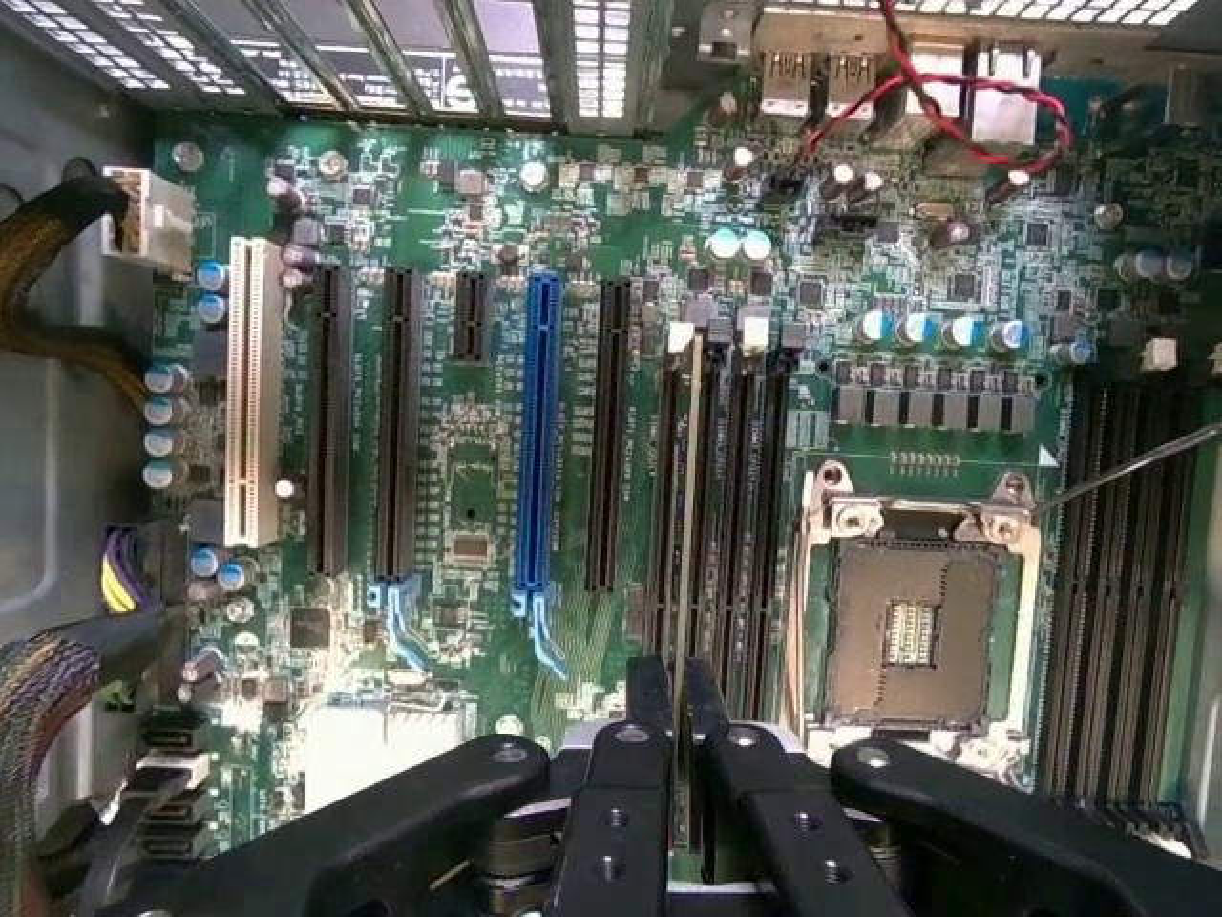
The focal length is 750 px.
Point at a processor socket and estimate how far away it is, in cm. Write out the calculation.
Position in the image: (913, 623)
Opposite edges: (911, 731), (924, 498)
Size in pixels = √((924 − 911)² + (731 − 498)²) = 233 px
Physical size ≈ 7.2 cm
Distance = focal length × physical size / size in pixels = 750 × 7.2 / 233 = 23.2 cm
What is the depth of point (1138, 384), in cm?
21.3
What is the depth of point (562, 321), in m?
0.218
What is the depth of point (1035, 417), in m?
0.224
